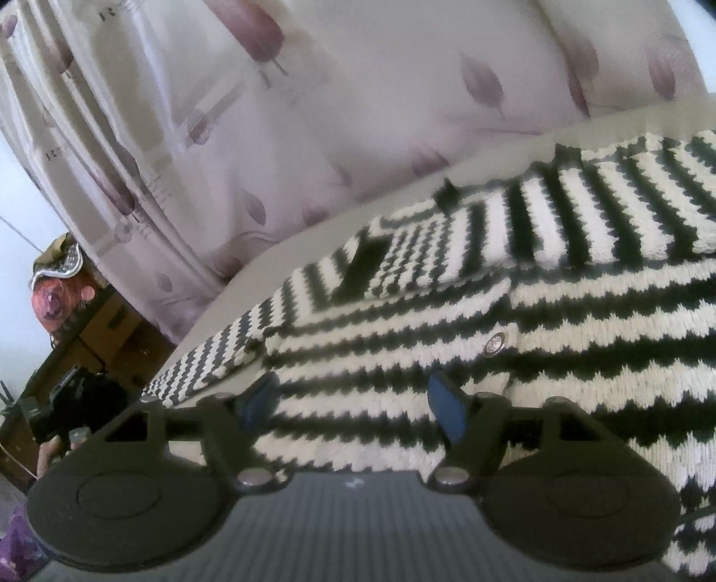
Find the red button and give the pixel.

Not in the image

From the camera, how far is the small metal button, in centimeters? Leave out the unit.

16.9

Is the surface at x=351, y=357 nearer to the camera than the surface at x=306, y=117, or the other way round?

surface at x=351, y=357

